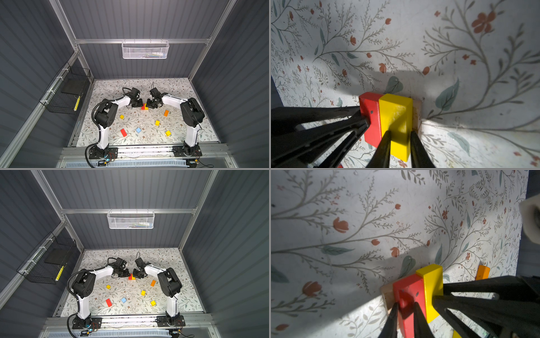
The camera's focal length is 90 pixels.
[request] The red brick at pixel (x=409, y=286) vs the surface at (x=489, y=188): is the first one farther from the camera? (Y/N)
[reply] N
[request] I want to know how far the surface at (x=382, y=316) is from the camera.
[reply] About 0.113m
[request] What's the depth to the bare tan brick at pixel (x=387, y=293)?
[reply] About 0.096m
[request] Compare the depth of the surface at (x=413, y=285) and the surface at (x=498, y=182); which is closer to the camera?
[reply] The surface at (x=413, y=285)
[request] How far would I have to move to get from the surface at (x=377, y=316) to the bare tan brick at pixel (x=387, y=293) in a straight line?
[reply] About 0.036m
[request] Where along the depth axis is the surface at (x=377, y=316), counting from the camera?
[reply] About 0.109m
